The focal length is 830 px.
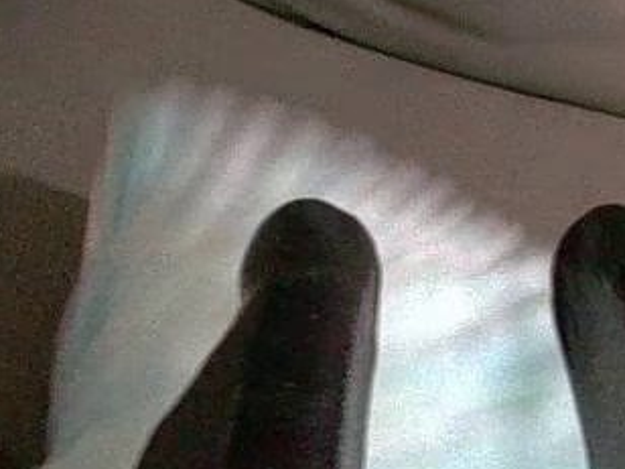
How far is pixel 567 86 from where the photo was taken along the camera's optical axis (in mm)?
428

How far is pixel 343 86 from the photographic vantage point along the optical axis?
0.397 m

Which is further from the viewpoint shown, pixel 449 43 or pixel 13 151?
pixel 449 43

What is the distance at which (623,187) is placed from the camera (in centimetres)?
41.3

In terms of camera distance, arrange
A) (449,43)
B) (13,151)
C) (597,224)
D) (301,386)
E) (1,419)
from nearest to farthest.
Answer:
(301,386) < (597,224) < (1,419) < (13,151) < (449,43)

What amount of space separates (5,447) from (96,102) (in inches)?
5.81

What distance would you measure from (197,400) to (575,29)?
0.383m

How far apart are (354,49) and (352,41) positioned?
0.010 metres

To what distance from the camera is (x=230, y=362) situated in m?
0.071

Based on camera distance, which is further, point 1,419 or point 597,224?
point 1,419

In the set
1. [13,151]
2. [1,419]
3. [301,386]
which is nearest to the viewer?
[301,386]

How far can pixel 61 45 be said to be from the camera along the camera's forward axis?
367mm

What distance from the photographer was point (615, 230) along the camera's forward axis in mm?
92

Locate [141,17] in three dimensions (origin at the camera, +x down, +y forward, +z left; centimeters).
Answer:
(-10.0, 38.7, 7.8)

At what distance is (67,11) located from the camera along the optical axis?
38.0 cm

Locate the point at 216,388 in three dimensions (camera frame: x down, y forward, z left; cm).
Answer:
(1.2, 6.9, 0.7)

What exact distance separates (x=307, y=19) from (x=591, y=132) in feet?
0.540

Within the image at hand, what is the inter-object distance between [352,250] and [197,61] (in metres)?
0.301

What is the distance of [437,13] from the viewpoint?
395mm

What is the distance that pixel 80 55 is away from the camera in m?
0.365

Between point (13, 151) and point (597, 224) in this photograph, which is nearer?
point (597, 224)

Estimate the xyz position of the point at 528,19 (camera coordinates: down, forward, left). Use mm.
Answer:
(-108, 398, -109)
